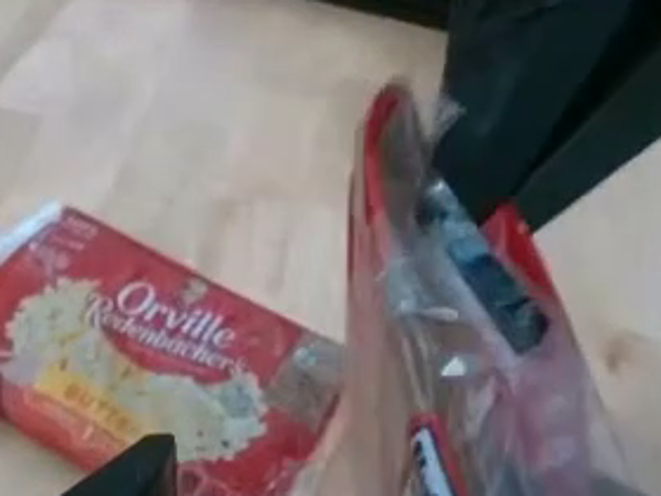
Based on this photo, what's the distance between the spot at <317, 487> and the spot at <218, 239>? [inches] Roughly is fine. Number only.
5

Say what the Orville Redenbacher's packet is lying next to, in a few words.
A partly clear plastic bag

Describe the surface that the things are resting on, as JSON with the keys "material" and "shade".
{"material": "wood or wood-look", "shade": "light"}

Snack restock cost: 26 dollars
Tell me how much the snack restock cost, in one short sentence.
The snack restock cost 26 dollars.

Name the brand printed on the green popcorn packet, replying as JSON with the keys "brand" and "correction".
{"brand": "Orville Redenbacher's", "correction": "The popcorn packet is red, not green."}

